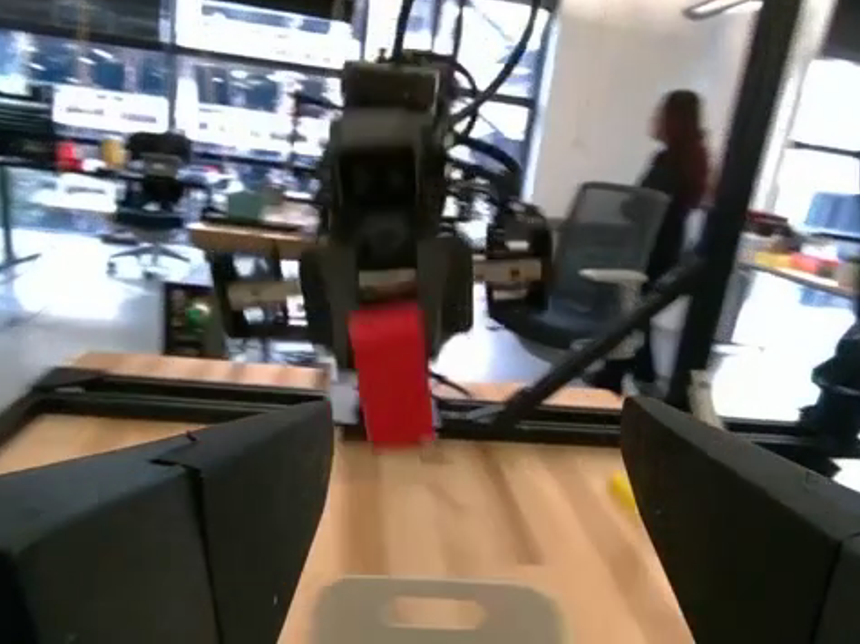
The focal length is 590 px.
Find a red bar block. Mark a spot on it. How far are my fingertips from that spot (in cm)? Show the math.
Where the fingertips would meet: pixel (477, 425), depth ≈ 11.0 cm
Red bar block: pixel (387, 327), depth ≈ 26.0 cm
Forward = object depth - fingertip depth = 26.0 - 11.0 = 15.0 cm
Right of the fingertips ≈ -2.6 cm
Down from the fingertips ≈ -1.7 cm
Distance = √(forward² + right² + down²) = √(15.0² + (-2.6)² + (-1.7)²) = 15.3 cm
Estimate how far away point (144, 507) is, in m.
0.055
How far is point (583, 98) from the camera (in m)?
4.383
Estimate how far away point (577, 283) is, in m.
2.586
